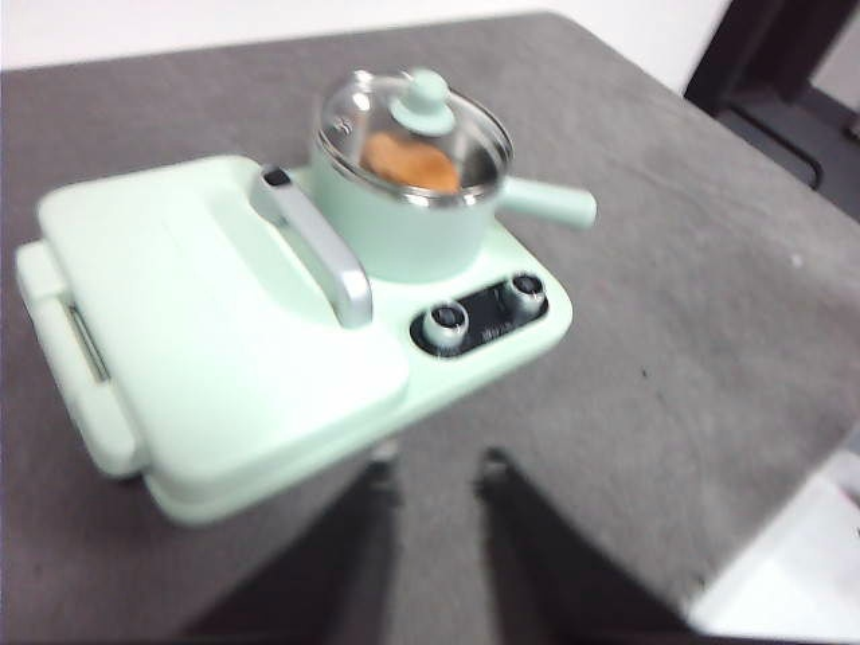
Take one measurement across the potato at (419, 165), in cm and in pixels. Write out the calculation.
Actual size: about 7.6 cm
Edges: (362, 149), (460, 178)
Size in pixels = sqrt((460 - 362)^2 + (178 - 149)^2) = 102 px
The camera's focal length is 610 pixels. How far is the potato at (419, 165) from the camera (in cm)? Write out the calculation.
Depth = focal length * actual size / size in pixels = 610 * 7.6 / 102 = 45.5 cm
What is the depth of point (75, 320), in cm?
38.4
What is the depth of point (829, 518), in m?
0.504
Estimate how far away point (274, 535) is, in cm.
39.7
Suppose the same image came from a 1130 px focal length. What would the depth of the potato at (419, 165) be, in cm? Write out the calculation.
Depth = focal length * actual size / size in pixels = 1130 * 7.6 / 102 = 84.2 cm
